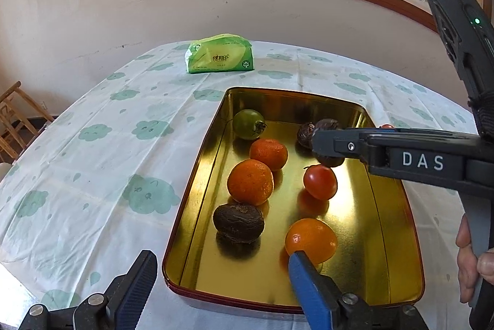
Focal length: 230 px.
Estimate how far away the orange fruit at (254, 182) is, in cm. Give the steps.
Actual size ≈ 3.9 cm
Edge pixels: (228, 177), (273, 186)
Apparent size = sqrt((273 - 228)^2 + (186 - 177)^2) = 46 px
Distance = focal length * actual size / apparent size = 230 * 3.9 / 46 = 19.5 cm
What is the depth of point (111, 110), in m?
0.340
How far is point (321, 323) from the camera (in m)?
0.068
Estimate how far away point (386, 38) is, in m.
0.520
